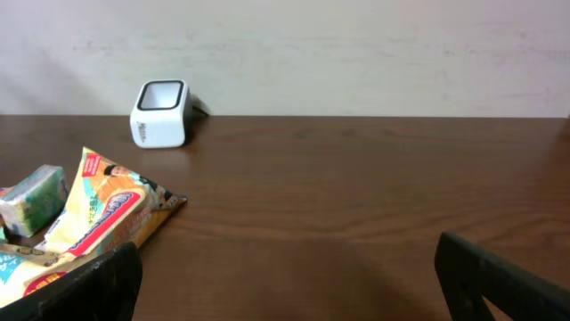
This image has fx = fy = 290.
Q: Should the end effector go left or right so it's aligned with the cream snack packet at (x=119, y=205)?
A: Left for the cream snack packet at (x=119, y=205).
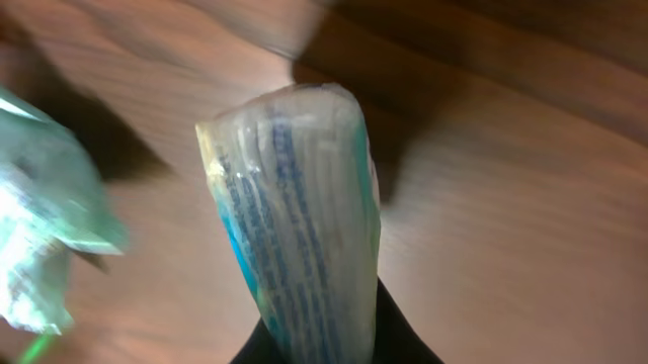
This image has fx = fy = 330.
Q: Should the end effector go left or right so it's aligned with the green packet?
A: Left for the green packet.
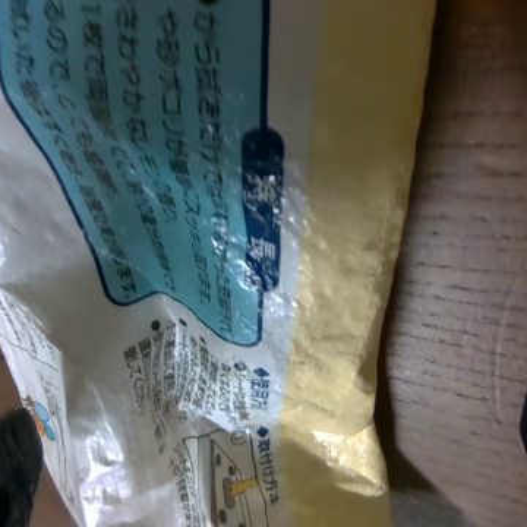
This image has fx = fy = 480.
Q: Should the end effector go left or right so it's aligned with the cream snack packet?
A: Left for the cream snack packet.
